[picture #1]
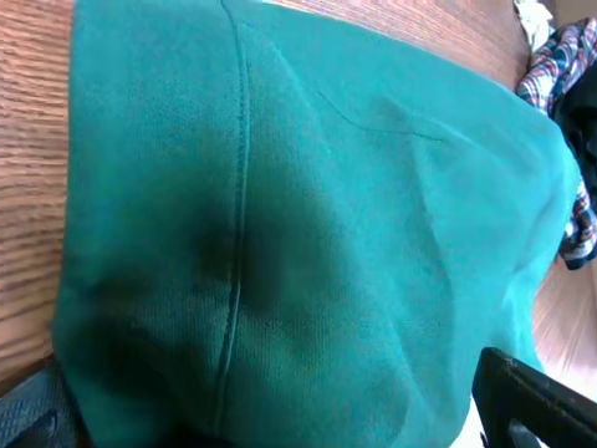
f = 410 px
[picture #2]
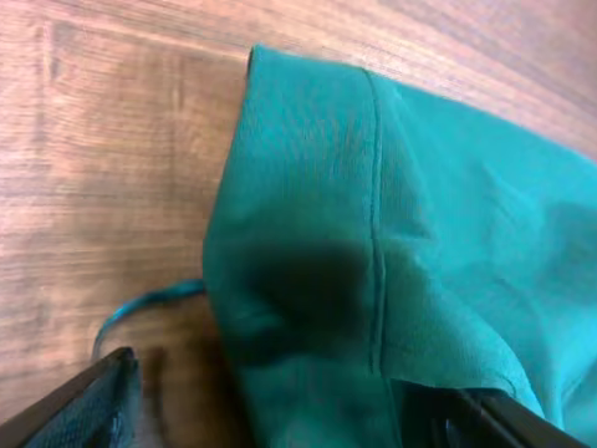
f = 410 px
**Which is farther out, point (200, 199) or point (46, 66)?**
Point (200, 199)

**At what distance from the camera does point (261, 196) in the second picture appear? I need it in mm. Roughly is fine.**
134 millimeters

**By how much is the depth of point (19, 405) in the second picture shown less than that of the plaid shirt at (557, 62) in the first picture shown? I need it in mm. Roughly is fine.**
384 millimeters

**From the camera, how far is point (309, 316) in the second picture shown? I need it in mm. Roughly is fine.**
127 millimeters

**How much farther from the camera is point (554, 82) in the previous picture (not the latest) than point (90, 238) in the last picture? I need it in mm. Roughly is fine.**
363 millimeters

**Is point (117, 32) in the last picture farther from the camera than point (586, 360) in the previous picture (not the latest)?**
No

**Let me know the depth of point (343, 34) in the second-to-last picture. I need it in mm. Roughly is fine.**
174 millimeters

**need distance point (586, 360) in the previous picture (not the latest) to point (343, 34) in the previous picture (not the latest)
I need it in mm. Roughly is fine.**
696 millimeters

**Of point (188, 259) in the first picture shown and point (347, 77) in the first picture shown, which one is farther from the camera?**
Point (347, 77) in the first picture shown

